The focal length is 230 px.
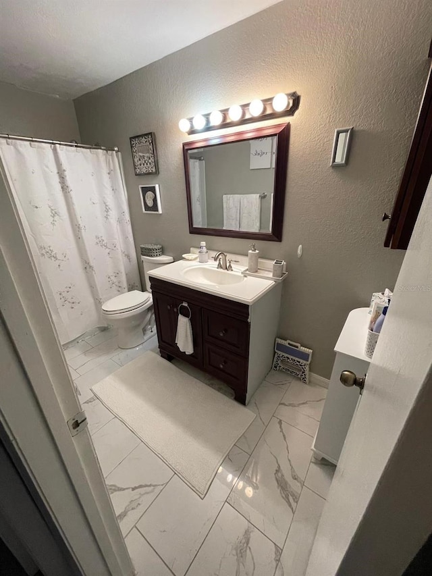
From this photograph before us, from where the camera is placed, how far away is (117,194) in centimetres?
230

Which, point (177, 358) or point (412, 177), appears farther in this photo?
point (177, 358)

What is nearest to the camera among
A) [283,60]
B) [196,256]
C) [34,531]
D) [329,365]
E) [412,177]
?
[34,531]

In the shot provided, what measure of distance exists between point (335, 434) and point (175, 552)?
0.88 m

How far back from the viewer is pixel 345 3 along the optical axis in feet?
3.46

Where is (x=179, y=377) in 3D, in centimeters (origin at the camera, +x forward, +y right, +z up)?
(181, -29, -72)

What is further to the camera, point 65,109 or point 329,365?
point 65,109

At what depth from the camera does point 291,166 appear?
55.1 inches

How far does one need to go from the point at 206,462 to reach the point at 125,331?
1325mm

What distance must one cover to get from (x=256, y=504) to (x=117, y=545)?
648 millimetres

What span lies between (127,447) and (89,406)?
46 cm

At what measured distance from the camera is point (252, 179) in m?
1.55

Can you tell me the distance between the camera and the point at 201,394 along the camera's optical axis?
1.66 meters

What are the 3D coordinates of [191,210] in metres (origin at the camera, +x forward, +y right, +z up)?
(1.89, -0.21, 0.65)

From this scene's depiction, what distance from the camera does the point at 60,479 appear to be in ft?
1.65

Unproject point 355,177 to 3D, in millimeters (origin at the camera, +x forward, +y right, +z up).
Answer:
(1232, 763, 606)

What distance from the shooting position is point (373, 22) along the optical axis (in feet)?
3.37

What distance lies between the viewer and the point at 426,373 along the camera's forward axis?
0.23m

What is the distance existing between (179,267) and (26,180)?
53.9 inches

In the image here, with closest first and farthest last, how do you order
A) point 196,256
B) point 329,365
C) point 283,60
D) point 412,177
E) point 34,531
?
point 34,531, point 412,177, point 283,60, point 329,365, point 196,256

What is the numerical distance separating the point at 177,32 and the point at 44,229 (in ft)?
5.63

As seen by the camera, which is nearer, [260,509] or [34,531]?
[34,531]

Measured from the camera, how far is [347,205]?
1.29 metres
